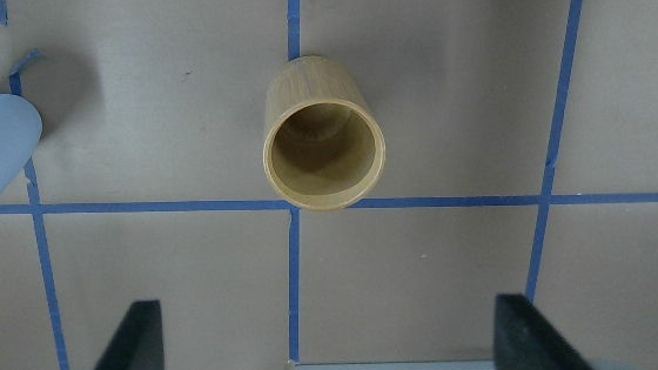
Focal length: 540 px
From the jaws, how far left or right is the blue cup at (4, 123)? Left by 9.2 in.
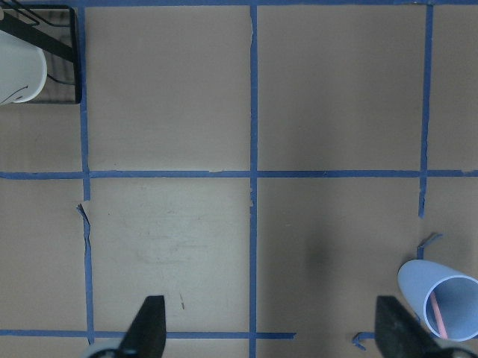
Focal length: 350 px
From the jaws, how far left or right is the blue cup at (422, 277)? Right by 8.8 in.
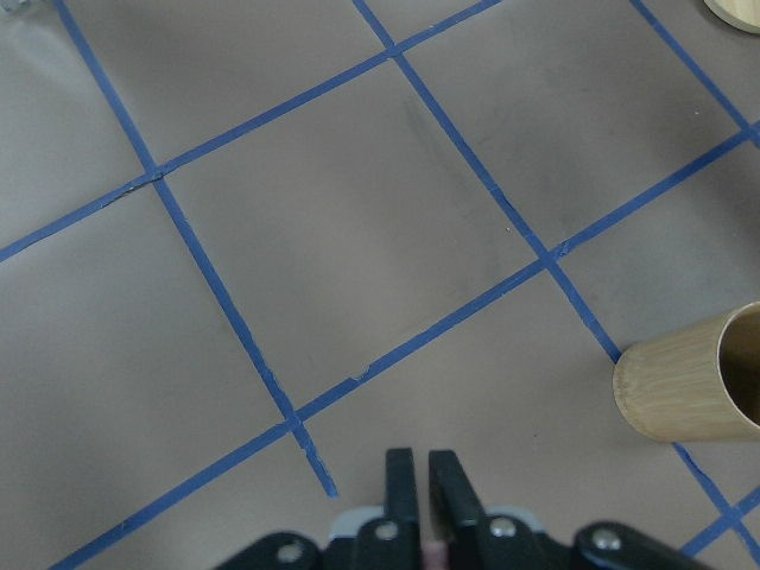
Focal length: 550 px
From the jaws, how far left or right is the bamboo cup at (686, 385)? Right by 7.0 in.
